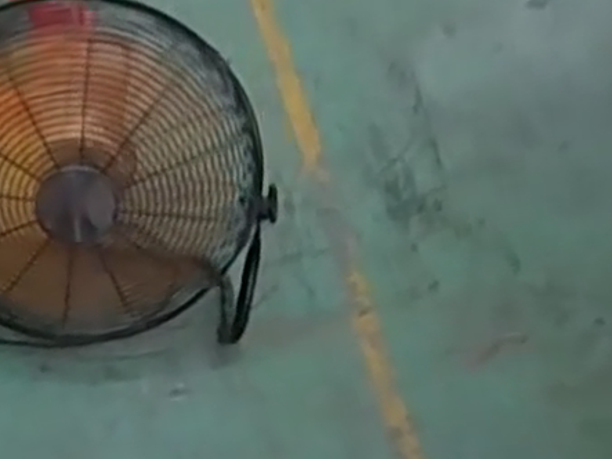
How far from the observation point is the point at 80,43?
1.29 meters

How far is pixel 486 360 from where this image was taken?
71.30 inches

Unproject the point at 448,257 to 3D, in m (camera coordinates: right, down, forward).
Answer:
(0.265, 0.062, 1.884)

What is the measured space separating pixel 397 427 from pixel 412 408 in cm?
19.3

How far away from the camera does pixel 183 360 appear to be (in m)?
1.58

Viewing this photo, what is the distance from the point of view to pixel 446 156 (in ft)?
7.59

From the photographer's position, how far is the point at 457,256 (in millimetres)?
1892

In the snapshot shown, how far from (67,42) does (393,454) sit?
86.5 centimetres

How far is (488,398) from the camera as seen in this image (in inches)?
70.69

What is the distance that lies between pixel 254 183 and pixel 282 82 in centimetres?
70.0

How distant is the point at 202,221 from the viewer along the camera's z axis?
1436 mm

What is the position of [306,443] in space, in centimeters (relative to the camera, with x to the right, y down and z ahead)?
(0.0, 35.8, 154.4)

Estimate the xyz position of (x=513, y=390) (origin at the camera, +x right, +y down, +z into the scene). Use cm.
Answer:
(37.5, 30.5, 179.7)

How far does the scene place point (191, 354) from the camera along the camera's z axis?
1.58 meters

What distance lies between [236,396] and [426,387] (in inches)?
17.47

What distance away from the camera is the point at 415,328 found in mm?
1830
